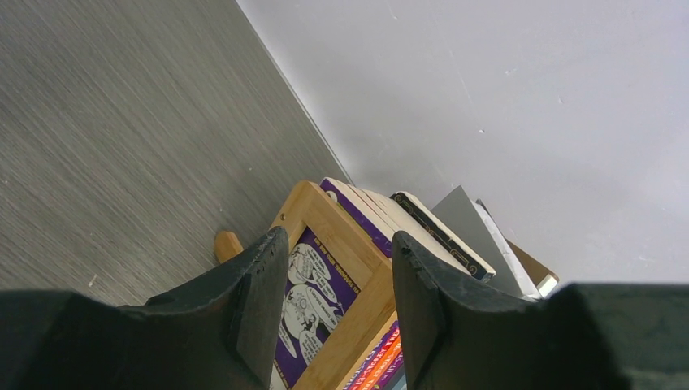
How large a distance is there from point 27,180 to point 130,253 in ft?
0.33

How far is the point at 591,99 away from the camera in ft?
1.40

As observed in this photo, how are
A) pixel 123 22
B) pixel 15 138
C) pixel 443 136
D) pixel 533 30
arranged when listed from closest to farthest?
1. pixel 15 138
2. pixel 123 22
3. pixel 533 30
4. pixel 443 136

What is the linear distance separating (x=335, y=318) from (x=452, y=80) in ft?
1.16

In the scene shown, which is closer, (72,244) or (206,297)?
(206,297)

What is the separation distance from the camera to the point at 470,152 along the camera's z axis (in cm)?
52.8

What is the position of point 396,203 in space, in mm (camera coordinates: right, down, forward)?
(57, 7, 386)

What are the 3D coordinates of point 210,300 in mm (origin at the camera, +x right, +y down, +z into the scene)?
(-28, 22, 74)

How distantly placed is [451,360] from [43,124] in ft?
1.22

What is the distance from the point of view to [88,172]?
12.43 inches

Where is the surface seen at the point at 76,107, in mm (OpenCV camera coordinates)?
(-245, -82, 318)

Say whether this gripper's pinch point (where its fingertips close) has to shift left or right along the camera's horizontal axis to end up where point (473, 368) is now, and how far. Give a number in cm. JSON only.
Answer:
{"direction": "right", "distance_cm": 2.4}

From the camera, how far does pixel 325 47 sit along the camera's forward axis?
510mm

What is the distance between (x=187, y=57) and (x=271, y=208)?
211 millimetres

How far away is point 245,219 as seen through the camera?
0.44 meters

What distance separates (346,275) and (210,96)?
294 millimetres

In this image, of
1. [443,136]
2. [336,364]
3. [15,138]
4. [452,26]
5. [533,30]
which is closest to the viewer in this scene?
[336,364]

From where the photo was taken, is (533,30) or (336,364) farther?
(533,30)

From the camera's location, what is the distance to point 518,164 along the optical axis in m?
0.51

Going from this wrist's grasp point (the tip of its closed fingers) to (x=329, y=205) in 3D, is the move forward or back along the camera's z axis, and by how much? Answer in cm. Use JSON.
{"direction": "forward", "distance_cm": 14.3}

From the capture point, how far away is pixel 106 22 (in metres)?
0.35

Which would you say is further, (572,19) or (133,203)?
(572,19)

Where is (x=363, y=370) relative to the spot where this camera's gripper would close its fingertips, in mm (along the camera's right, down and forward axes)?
(18, 120, 129)

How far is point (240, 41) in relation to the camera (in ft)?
1.60

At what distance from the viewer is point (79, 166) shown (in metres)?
0.31

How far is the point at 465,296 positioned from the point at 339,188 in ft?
0.78

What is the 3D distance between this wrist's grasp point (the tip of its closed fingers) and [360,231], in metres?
0.12
